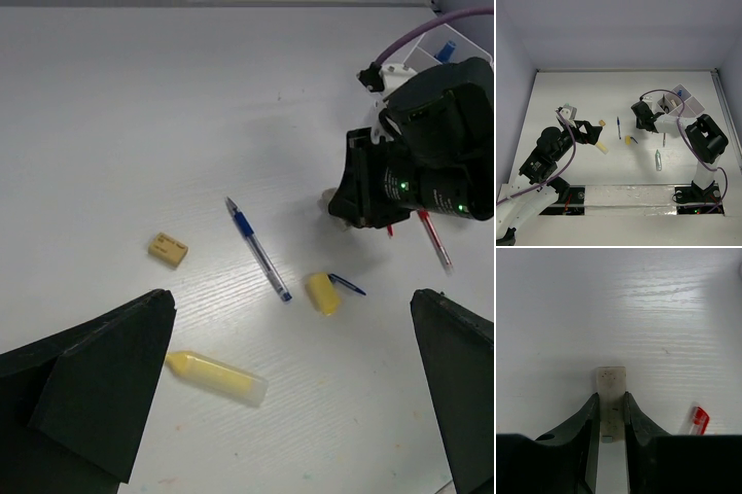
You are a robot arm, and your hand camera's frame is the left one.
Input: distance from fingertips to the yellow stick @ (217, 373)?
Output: around 9.5 inches
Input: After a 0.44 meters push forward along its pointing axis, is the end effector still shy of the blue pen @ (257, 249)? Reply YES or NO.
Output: NO
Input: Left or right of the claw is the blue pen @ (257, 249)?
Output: left
